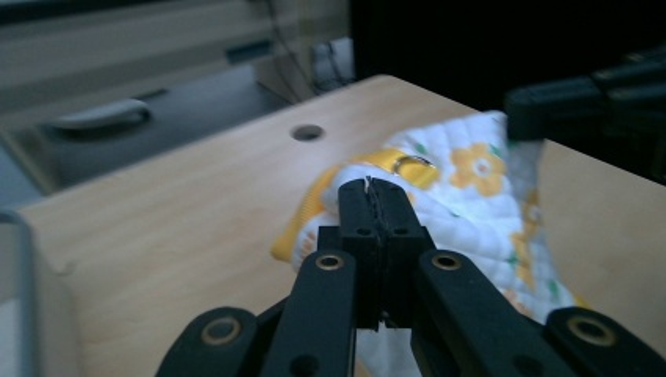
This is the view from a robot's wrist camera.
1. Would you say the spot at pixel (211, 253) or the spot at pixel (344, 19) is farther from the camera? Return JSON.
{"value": "spot at pixel (344, 19)"}
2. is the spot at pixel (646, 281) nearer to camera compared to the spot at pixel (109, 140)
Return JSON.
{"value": true}
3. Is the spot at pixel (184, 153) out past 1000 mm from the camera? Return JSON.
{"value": false}
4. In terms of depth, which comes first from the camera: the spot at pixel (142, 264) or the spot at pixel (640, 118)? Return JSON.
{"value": "spot at pixel (640, 118)"}
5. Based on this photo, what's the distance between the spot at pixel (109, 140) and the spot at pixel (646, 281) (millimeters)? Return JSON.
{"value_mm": 1794}
